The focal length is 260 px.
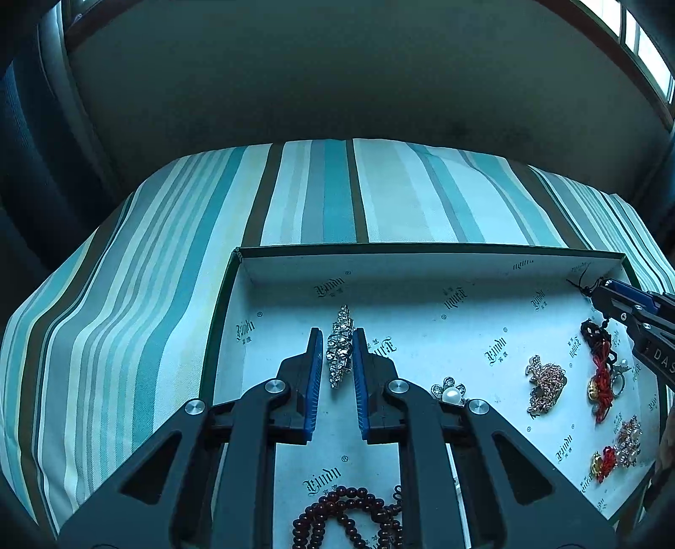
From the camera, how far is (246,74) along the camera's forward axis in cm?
36.2

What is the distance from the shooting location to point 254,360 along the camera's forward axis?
130 mm

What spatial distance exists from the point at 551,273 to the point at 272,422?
200 millimetres

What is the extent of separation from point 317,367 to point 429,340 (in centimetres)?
7.2

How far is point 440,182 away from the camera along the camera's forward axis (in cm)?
22.0

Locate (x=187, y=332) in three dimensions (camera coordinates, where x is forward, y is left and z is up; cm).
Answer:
(14.4, 9.7, -3.8)

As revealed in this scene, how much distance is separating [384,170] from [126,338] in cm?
26.6

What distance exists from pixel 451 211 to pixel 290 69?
412mm

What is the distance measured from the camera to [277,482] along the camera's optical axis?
9.3cm

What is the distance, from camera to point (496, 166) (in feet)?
0.892

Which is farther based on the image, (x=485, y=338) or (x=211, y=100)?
(x=211, y=100)

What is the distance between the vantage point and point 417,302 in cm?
14.9

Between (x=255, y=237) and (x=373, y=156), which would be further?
(x=373, y=156)

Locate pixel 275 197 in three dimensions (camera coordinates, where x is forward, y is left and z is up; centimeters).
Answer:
(23.1, 5.9, 7.1)

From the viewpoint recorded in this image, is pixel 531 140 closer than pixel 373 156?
No

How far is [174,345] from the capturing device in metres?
0.136

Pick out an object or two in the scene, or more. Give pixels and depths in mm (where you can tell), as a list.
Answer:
- shallow white-lined box [422,249]: 131 mm
- dark red bead bracelet [348,523]
- pearl brooch [449,393]
- striped cushion [338,190]: 227 mm

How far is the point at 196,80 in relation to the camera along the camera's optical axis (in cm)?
35.0
